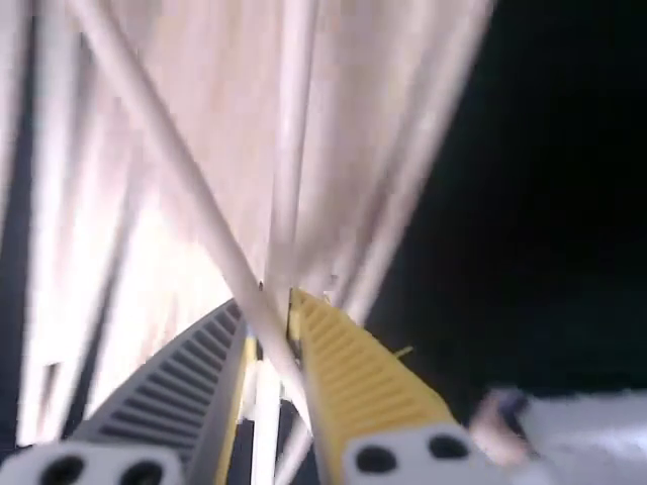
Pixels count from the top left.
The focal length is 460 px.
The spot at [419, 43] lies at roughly 12.0 centimetres from the camera.
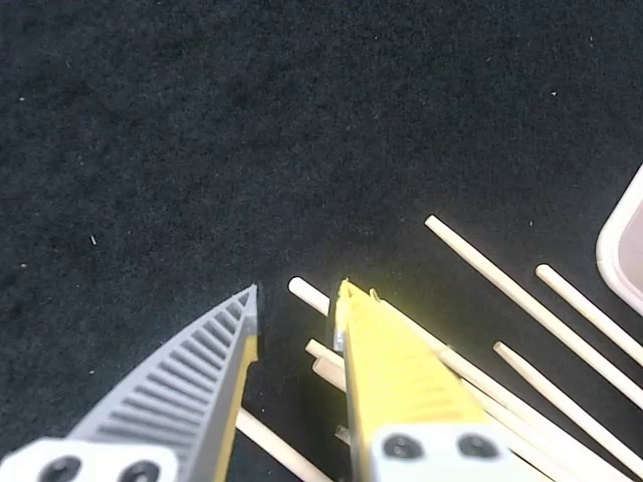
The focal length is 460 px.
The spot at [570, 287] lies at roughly 18.1 centimetres from the camera.
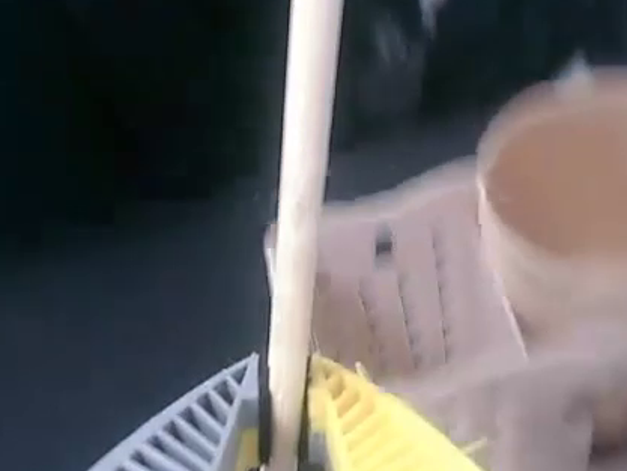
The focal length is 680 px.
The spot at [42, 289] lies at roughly 51.3 centimetres from the camera.
